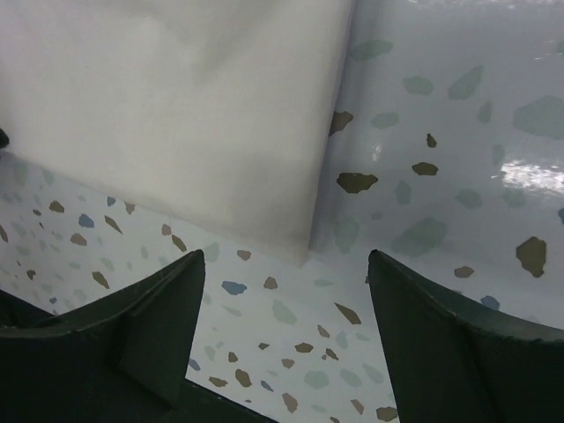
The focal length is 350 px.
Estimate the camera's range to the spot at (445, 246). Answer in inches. 6.3
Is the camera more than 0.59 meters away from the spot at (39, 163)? No
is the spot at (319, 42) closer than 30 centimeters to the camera Yes
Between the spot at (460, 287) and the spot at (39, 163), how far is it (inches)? 11.8
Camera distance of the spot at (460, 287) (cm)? 16.7
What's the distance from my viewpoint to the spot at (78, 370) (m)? 0.061
